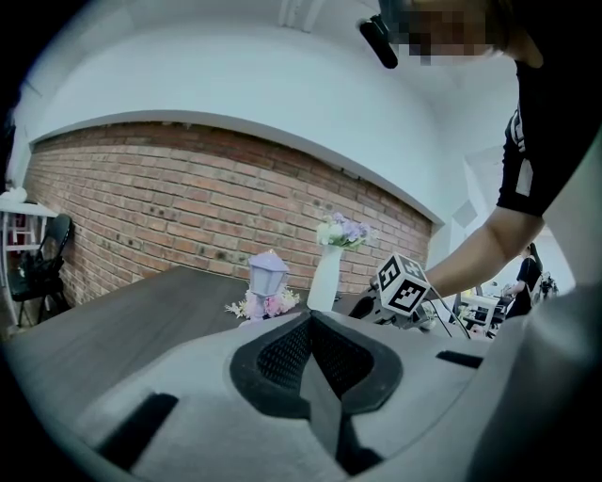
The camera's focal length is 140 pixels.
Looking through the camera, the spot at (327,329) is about 8 cm away.
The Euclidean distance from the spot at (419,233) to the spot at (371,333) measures 128 cm.
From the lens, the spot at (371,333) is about 7 cm away.
